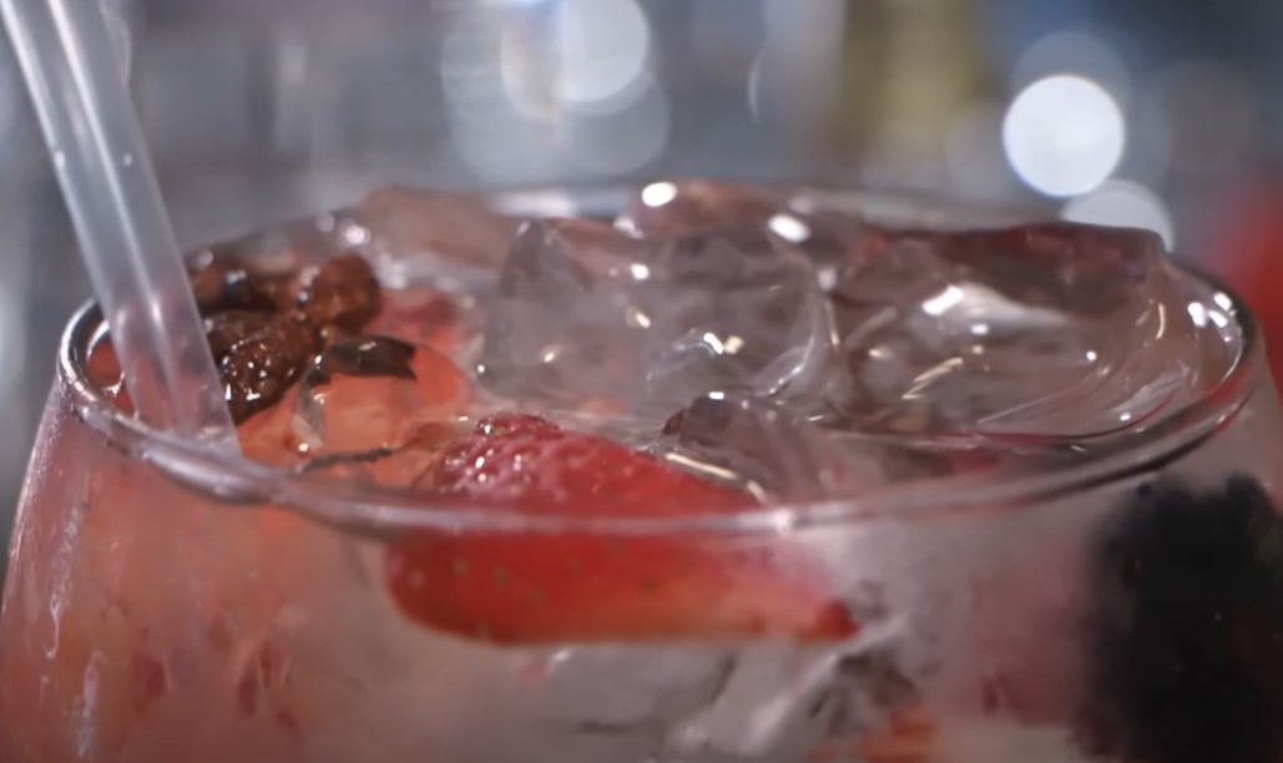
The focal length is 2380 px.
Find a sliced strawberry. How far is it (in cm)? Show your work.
Pixel: (601, 560)
Endpoints: (412, 534), (847, 611)
Size in the image = sqrt((847 - 412)^2 + (611 - 534)^2) = 442 px
Physical size ≈ 2.7 cm
Distance = focal length * physical size / size in the image = 2380 * 2.7 / 442 = 14.5 cm
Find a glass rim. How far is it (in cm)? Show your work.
Pixel: (756, 519)
Endpoints: (82, 419), (1258, 384)
Size in the image = sqrt((1258 - 82)^2 + (419 - 384)^2) = 1177 px
Physical size ≈ 7.5 cm
Distance = focal length * physical size / size in the image = 2380 * 7.5 / 1177 = 15.2 cm
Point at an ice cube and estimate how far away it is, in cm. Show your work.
Pixel: (1014, 331)
Endpoints: (839, 331), (1196, 333)
Size in the image = sqrt((1196 - 839)^2 + (333 - 331)^2) = 357 px
Physical size ≈ 3.0 cm
Distance = focal length * physical size / size in the image = 2380 * 3.0 / 357 = 20.0 cm
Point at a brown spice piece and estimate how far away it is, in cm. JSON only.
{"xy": [262, 362], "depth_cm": 18.4}
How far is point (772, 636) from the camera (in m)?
0.149
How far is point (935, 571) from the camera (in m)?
0.150
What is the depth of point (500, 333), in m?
0.198
